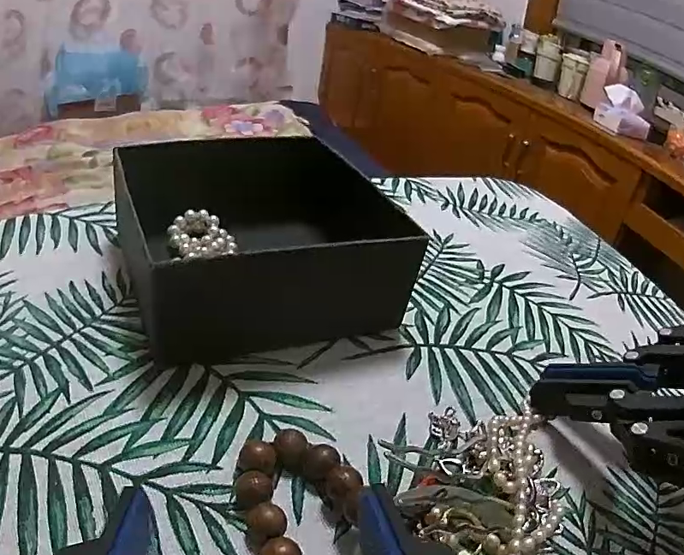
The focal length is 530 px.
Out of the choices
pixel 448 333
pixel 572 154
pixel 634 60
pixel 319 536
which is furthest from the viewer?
pixel 634 60

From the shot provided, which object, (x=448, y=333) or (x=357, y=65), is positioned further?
(x=357, y=65)

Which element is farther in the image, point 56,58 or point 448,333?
point 56,58

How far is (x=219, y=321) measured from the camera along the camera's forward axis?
21.4 cm

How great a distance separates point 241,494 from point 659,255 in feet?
4.50

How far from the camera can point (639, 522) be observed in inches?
7.83

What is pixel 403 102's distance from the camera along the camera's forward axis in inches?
73.43

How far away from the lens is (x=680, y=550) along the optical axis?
7.43 inches

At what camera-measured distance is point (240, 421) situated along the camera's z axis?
0.668 feet

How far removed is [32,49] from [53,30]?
10.6 cm

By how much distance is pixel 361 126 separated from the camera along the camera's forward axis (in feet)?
6.95

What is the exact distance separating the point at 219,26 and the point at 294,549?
2.12 meters

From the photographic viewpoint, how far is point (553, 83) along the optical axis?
165.6 cm

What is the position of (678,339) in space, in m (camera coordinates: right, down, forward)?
(0.169, 0.022, 0.223)

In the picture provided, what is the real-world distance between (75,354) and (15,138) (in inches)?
47.91

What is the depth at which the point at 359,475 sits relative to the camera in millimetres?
180

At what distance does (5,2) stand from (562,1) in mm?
2016

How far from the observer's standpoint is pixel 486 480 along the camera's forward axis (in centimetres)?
18.6

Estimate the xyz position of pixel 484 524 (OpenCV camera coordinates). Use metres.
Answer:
(0.054, 0.085, 0.169)

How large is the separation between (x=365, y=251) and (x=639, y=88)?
1599 mm

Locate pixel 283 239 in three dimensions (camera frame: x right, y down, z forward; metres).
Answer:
(-0.035, -0.024, 0.325)

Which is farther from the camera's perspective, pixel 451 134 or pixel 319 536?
pixel 451 134

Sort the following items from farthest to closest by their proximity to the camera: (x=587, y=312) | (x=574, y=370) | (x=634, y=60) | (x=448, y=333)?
(x=634, y=60)
(x=587, y=312)
(x=448, y=333)
(x=574, y=370)
